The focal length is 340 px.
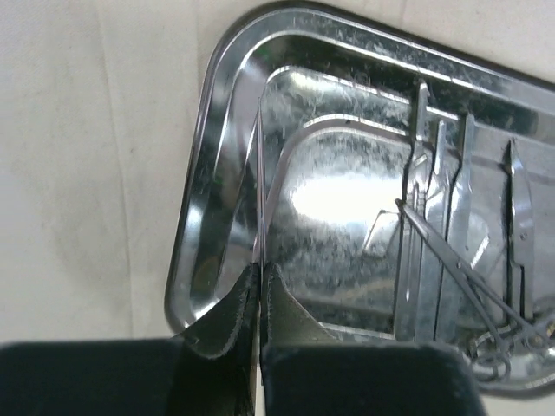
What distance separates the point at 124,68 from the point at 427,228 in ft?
0.476

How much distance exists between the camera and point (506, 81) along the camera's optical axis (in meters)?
0.136

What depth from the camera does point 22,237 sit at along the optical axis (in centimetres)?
14.9

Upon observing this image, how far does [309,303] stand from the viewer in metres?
0.170

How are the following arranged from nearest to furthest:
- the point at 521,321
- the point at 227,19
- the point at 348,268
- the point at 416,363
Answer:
1. the point at 416,363
2. the point at 227,19
3. the point at 348,268
4. the point at 521,321

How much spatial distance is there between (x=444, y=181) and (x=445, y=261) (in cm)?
4.2

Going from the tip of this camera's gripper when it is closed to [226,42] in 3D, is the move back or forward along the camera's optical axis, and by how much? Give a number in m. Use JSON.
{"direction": "back", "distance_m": 0.025}

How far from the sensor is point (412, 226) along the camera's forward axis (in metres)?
0.157

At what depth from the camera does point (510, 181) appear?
15.3 cm

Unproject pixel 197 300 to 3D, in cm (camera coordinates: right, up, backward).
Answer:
(-4.2, -4.3, -16.4)

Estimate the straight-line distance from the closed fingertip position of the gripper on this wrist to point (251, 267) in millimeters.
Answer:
16

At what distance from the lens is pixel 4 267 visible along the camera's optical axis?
0.506 ft

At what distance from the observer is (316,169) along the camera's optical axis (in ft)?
0.472

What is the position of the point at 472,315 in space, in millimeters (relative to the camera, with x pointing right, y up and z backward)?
(102, -56, -180)

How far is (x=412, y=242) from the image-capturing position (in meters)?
0.160

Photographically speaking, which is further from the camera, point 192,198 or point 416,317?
point 416,317

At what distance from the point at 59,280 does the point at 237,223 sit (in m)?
0.090

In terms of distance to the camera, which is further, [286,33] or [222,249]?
[222,249]

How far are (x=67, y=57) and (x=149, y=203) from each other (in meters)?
0.062

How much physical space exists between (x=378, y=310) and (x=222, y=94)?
0.129m

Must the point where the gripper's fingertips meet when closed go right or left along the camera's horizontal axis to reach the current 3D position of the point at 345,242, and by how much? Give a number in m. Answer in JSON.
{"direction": "right", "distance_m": 0.037}

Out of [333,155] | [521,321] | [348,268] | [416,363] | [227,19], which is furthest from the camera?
[521,321]

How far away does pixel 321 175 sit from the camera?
0.145 metres

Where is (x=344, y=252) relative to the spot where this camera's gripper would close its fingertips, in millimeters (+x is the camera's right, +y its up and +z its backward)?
(37, 5, -12)

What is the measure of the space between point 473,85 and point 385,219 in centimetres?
6.6

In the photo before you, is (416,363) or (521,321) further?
(521,321)

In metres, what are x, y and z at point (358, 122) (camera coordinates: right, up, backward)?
(0.031, 0.036, -0.138)
